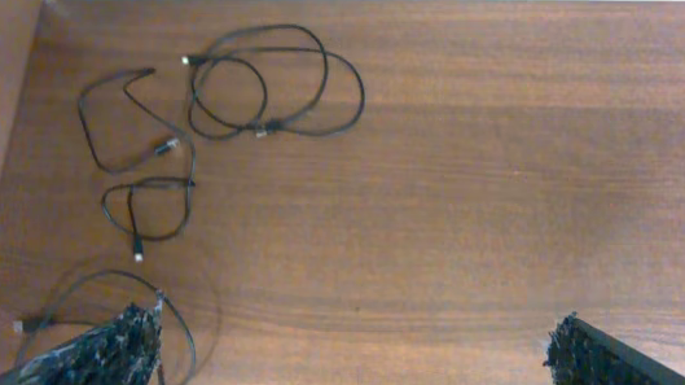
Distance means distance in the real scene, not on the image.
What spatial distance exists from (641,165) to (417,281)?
295 mm

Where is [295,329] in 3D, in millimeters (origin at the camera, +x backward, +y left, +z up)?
(-468, 51, -151)

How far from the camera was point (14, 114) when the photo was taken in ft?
1.846

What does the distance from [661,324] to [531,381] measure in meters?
0.153

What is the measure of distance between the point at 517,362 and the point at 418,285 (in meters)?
0.130

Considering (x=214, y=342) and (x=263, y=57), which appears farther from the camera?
(x=263, y=57)

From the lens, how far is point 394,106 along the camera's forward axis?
0.515 metres

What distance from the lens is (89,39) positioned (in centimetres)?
57.9

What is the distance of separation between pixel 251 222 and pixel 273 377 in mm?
173

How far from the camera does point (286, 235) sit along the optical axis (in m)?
0.493

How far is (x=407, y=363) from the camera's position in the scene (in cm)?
44.9

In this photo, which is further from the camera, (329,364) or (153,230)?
(153,230)

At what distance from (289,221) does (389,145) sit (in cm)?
14.8

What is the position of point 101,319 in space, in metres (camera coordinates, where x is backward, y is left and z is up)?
(-0.492, 0.275, -0.145)

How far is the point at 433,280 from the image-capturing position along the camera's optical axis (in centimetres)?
46.5

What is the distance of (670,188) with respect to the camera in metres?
0.460

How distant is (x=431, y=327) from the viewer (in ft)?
1.491

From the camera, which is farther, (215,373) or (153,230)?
(153,230)

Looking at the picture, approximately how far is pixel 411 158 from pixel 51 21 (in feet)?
1.736

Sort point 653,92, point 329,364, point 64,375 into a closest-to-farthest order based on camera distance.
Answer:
1. point 64,375
2. point 329,364
3. point 653,92

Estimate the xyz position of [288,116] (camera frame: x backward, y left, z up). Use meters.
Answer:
(-0.526, 0.067, 0.095)

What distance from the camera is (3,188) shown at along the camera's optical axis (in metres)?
0.541

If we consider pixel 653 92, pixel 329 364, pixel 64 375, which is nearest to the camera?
pixel 64 375
